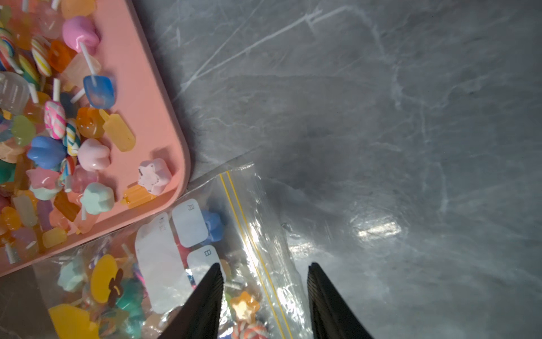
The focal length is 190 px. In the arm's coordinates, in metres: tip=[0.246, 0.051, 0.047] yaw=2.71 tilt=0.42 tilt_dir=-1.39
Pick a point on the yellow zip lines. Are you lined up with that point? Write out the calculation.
Yellow zip lines: pixel (247, 235)
Spot straight below the gripper: (280, 236)
Gap right in the picture ~ -0.024 m
Gap up in the picture ~ -0.003 m
Picture right, in the arm's axes = (cos(yaw), sin(yaw)) = (cos(2.71), sin(2.71)) = (-0.908, 0.418)
Picture up, in the arm's axes = (-sin(yaw), cos(yaw)) = (-0.418, -0.908)
Move = gap right * picture right + gap up * picture up = -0.024 * (-0.908, 0.418) + (-0.003) * (-0.418, -0.908) = (0.023, -0.007) m
New position = tip + move = (0.246, 0.051) + (0.023, -0.007) = (0.269, 0.044) m
Length of the move = sqrt(0.023**2 + (-0.007)**2) = 0.024 m
Lined up (within 0.02 m)? 0.024 >= 0.02, so no
